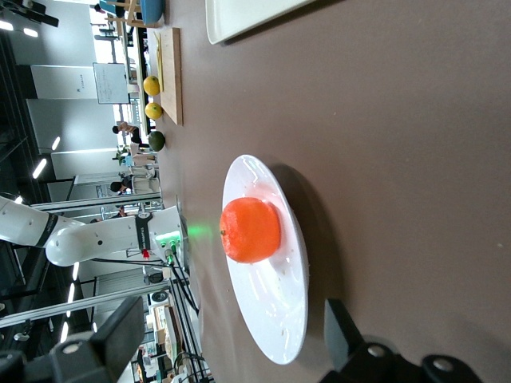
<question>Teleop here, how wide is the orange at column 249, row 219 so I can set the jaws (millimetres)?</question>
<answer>65 millimetres or so.</answer>
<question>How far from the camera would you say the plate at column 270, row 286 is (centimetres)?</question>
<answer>Close to 38.2 centimetres.</answer>
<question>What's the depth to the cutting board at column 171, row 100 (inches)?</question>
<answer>Around 35.0 inches.</answer>
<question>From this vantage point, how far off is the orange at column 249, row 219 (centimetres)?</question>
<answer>32.3 centimetres or so.</answer>
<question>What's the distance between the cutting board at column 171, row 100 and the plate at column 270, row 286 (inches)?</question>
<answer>27.1 inches or so.</answer>
